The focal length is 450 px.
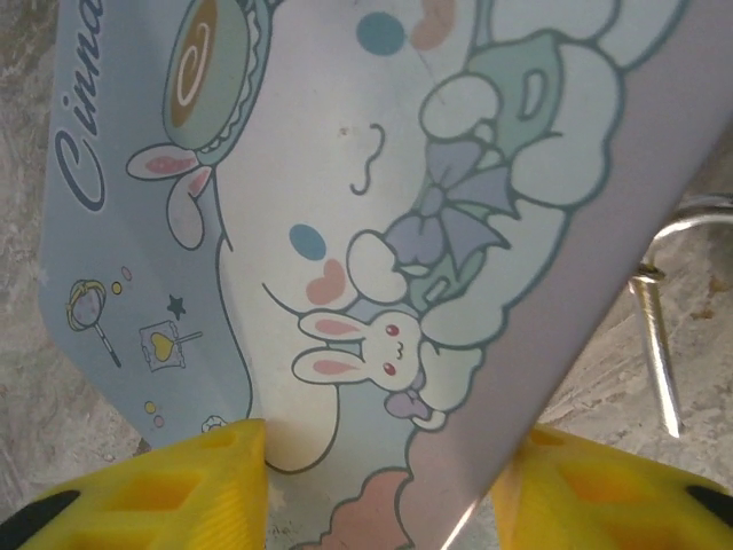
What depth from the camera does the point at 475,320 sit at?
0.241ft

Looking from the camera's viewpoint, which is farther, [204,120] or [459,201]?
[204,120]

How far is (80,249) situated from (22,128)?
0.628 feet

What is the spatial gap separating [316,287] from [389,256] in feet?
0.056

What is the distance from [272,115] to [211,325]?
0.165ft

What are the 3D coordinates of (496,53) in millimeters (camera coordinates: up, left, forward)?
(33, -20, 67)

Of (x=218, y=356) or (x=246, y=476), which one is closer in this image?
(x=246, y=476)

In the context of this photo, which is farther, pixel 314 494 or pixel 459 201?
pixel 314 494

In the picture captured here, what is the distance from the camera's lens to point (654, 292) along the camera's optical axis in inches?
4.62

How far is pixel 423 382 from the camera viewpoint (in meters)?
0.079

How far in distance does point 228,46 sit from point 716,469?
0.158 m

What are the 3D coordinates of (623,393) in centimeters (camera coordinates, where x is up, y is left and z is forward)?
(-3.3, -7.3, 12.5)

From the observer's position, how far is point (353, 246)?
82mm

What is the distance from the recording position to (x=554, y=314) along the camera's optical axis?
2.74 inches

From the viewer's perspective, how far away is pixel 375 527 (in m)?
0.089

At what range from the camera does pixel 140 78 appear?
0.113 meters

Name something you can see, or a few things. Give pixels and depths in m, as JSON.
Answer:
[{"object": "tin", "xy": [344, 172], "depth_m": 0.082}]

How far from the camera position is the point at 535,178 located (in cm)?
6.7
